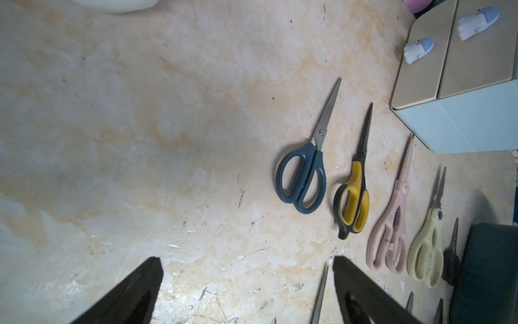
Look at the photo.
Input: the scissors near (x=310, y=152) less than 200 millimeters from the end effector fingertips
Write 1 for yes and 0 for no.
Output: 1
